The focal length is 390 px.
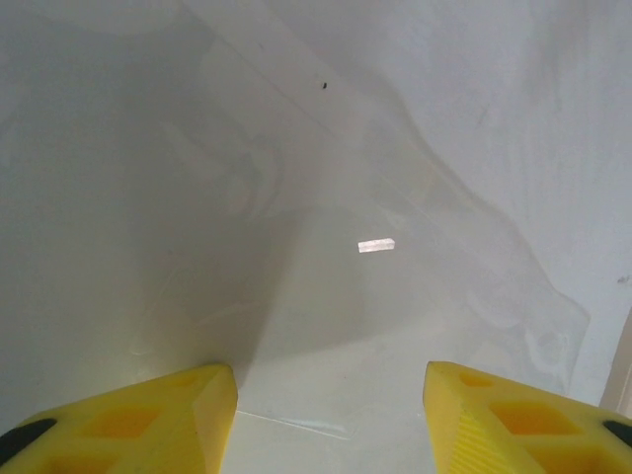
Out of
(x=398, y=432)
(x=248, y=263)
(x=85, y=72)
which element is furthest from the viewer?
(x=398, y=432)

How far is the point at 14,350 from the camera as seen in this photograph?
7.1 cm

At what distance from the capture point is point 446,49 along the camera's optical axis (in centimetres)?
8.6

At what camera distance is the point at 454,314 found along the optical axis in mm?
115

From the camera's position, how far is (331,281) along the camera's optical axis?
0.092m

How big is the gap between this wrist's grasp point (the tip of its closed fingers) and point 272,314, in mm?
22

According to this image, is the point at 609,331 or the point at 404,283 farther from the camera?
the point at 609,331

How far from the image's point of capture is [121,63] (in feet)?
0.209

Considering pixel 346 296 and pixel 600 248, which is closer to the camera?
pixel 346 296

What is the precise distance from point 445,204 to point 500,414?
0.050m

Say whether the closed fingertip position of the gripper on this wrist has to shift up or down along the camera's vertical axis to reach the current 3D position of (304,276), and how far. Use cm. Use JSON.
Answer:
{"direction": "up", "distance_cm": 2.6}

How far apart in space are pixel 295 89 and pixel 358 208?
29 millimetres

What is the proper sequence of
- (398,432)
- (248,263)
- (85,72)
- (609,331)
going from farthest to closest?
(609,331) > (398,432) > (248,263) > (85,72)

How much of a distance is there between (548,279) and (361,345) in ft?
0.233

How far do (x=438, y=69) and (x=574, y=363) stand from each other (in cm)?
13.3

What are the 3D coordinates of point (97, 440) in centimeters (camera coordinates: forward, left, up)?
(5.8, 3.4, -3.1)

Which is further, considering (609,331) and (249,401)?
(609,331)

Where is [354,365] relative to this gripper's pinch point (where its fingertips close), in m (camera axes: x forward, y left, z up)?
(0.012, -0.008, 0.000)

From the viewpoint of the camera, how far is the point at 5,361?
0.071 metres

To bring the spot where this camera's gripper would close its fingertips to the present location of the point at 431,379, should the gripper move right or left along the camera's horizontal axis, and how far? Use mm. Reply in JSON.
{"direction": "right", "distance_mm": 24}

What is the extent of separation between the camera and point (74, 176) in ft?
0.213

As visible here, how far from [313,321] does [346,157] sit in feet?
0.130

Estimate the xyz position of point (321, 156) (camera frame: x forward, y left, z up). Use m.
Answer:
(0.081, 0.000, 0.017)

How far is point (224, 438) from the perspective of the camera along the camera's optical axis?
0.091 meters

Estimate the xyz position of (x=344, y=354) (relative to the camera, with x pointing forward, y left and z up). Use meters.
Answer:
(0.102, -0.006, -0.031)

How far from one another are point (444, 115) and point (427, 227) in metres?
0.028

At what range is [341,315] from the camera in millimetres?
97
